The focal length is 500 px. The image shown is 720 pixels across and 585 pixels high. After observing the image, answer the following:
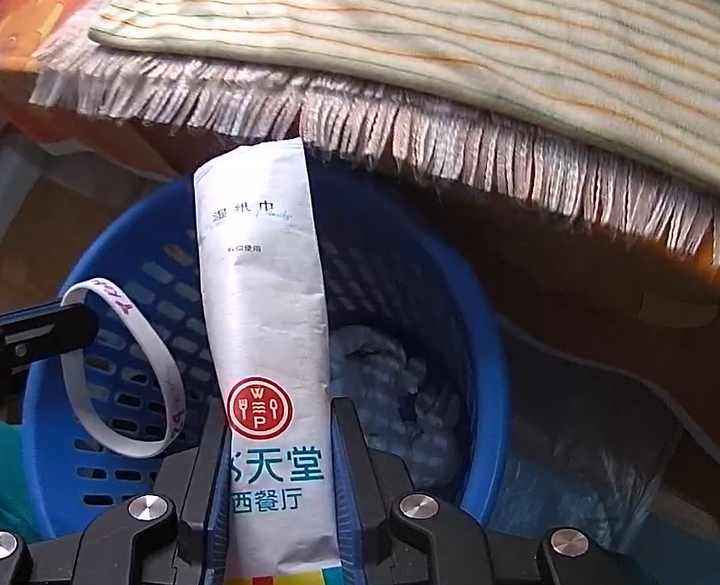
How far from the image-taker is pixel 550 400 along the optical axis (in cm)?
39.2

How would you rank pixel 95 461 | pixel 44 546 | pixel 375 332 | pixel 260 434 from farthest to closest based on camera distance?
1. pixel 375 332
2. pixel 95 461
3. pixel 260 434
4. pixel 44 546

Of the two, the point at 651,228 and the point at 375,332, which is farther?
the point at 375,332

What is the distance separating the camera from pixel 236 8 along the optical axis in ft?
0.645

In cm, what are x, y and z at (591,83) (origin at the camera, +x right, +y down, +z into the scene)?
(7.6, -6.4, 13.6)

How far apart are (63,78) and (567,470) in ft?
1.524

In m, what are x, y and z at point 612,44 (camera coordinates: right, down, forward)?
(0.089, -0.081, 0.138)

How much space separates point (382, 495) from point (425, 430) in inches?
12.54

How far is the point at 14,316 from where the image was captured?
0.533 ft

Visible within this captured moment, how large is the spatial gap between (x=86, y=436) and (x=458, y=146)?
264 millimetres

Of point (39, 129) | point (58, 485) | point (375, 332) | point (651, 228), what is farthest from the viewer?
point (39, 129)

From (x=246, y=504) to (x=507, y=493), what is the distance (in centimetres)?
33.4

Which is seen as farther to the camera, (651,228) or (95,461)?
(95,461)

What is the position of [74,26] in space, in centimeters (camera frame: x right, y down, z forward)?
(-18.1, -17.8, 25.5)

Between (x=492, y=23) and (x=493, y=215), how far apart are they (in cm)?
6.9

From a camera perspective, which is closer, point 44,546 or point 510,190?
point 44,546

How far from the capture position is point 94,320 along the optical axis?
0.186 metres

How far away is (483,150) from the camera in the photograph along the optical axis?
147mm

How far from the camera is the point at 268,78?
176mm

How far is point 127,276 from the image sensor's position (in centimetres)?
27.5

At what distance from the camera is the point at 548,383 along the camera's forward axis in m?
0.396

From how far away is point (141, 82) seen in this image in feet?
0.682
